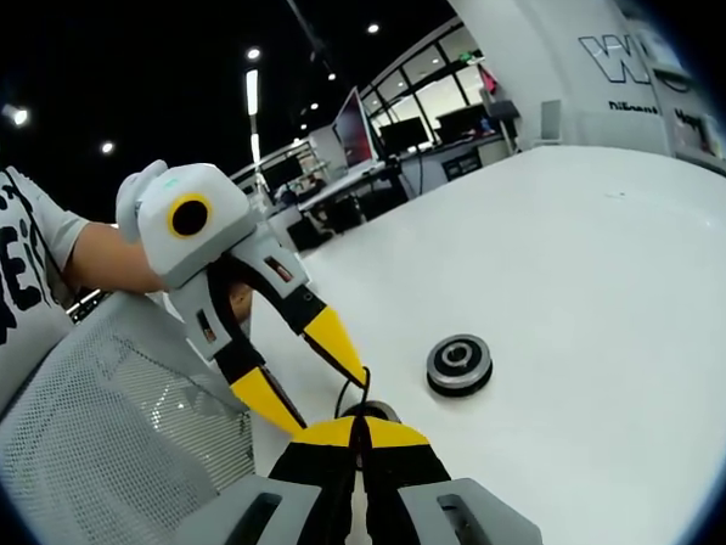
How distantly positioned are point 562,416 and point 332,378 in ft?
0.570

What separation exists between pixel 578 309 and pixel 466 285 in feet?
0.373

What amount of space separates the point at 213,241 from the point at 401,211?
50.0 centimetres

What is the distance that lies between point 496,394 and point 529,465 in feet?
0.170

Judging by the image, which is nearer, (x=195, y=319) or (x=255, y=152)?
(x=195, y=319)

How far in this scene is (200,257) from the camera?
0.465ft

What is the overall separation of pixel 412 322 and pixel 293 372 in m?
0.123

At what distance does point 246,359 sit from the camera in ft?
0.400

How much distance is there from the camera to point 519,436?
9.7 cm

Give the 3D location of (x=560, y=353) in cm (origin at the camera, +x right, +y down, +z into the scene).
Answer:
(12.9, 5.0, 12.6)

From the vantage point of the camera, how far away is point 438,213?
471mm

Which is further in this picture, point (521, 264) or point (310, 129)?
point (310, 129)

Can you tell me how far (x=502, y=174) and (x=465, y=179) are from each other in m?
0.118

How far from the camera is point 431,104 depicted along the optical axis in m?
3.269

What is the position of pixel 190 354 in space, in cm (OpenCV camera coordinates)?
(-19.2, 8.8, 22.9)

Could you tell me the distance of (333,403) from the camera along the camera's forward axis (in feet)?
0.577

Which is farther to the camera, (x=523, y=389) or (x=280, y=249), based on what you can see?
(x=280, y=249)

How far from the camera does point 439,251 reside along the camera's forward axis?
32.6 centimetres

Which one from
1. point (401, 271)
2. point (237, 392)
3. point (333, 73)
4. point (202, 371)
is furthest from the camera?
point (333, 73)

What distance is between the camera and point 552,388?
11.0cm

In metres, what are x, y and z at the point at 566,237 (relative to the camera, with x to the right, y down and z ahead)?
(0.232, -0.045, 0.227)

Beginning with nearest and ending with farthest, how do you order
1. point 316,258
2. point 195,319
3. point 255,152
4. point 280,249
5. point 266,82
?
1. point 195,319
2. point 280,249
3. point 316,258
4. point 266,82
5. point 255,152

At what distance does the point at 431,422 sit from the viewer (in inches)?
5.17
